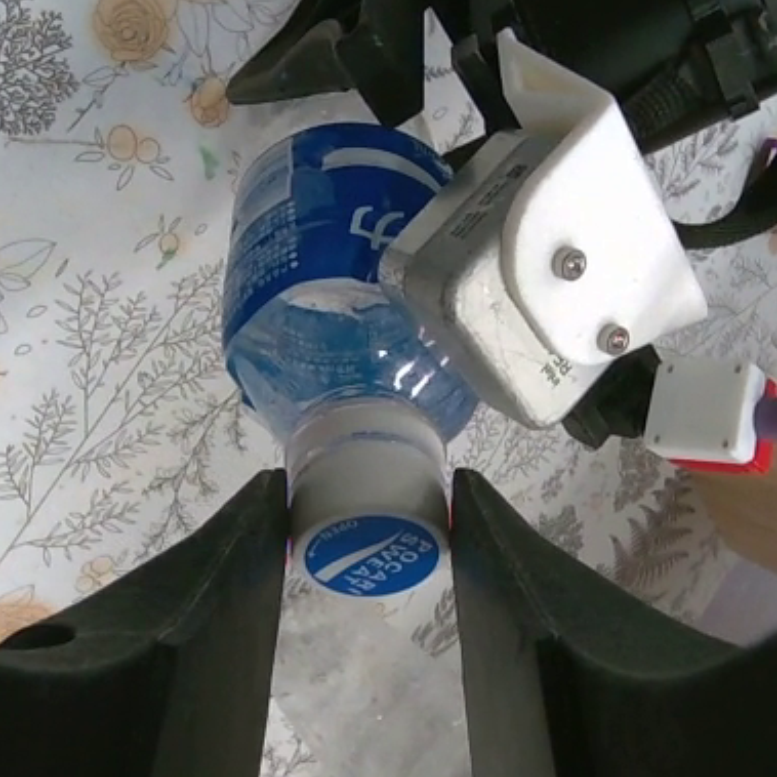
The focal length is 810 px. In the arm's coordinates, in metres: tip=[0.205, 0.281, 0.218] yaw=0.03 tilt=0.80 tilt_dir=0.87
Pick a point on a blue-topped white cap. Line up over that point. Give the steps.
Blue-topped white cap: at (367, 460)
Going straight down, the gripper lands at: (368, 485)
Gap right in the picture ~ -0.004 m
Gap up in the picture ~ 0.008 m
Picture right, in the arm's axes = (cos(yaw), sin(yaw)) = (cos(0.03), sin(0.03)) = (1.000, 0.030)
Picture up, in the arm's axes = (-sin(yaw), cos(yaw)) = (-0.030, 1.000)
Move = gap right * picture right + gap up * picture up = -0.004 * (1.000, 0.030) + 0.008 * (-0.030, 1.000) = (-0.004, 0.008) m
New position = tip + move = (0.205, 0.281) + (-0.004, 0.008) = (0.201, 0.289) m
Length of the move = sqrt((-0.004)**2 + 0.008**2) = 0.009 m
Lined up before the move (within 0.02 m)? 0.009 < 0.02, so yes
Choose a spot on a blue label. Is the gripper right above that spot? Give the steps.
Blue label: at (363, 556)
Going straight down, the gripper lands at: (368, 485)
Gap right in the picture ~ -0.007 m
Gap up in the picture ~ -0.008 m
Picture right, in the arm's axes = (cos(yaw), sin(yaw)) = (cos(0.03), sin(0.03)) = (1.000, 0.030)
Picture up, in the arm's axes = (-sin(yaw), cos(yaw)) = (-0.030, 1.000)
Move = gap right * picture right + gap up * picture up = -0.007 * (1.000, 0.030) + (-0.008) * (-0.030, 1.000) = (-0.007, -0.008) m
New position = tip + move = (0.205, 0.281) + (-0.007, -0.008) = (0.198, 0.273) m
Length of the move = sqrt((-0.007)**2 + (-0.008)**2) = 0.011 m
Lined up (within 0.02 m)? 0.011 < 0.02, so yes
